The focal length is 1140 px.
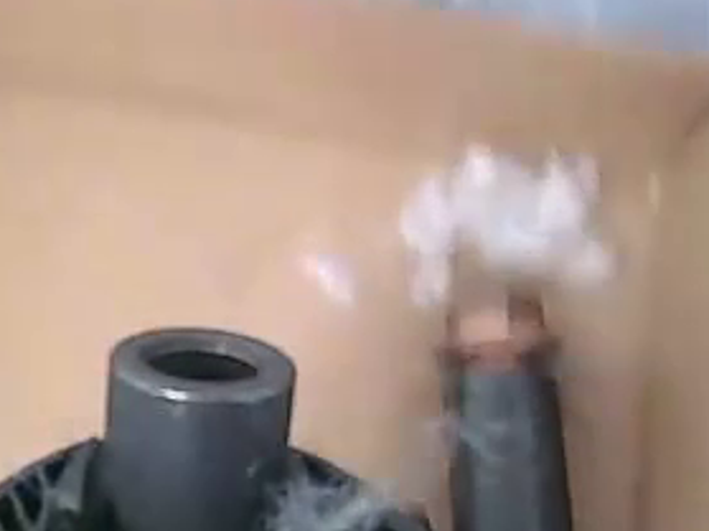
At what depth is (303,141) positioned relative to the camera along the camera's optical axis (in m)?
0.220

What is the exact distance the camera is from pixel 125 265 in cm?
21.2

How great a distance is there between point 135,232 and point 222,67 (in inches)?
1.38

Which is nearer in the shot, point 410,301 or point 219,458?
point 219,458

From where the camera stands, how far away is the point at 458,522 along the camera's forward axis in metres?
0.185

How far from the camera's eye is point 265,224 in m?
0.214

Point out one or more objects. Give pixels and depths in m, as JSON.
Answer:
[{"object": "dark sleeve", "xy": [186, 461], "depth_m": 0.107}]

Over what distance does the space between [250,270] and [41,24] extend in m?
0.059

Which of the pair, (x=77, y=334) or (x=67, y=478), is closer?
(x=67, y=478)

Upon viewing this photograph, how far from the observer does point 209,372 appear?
0.115 metres

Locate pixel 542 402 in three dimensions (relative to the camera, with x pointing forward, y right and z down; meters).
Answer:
(0.184, 0.030, 0.022)

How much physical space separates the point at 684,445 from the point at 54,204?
0.397 ft

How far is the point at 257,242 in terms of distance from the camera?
0.212 metres

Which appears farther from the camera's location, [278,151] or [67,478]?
[278,151]

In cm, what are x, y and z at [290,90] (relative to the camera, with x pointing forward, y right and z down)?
(20.9, -1.2, -3.2)

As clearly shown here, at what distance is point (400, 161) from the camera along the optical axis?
21.7 centimetres

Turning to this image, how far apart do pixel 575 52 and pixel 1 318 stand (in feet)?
0.361

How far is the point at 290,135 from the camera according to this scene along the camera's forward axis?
22.0 cm
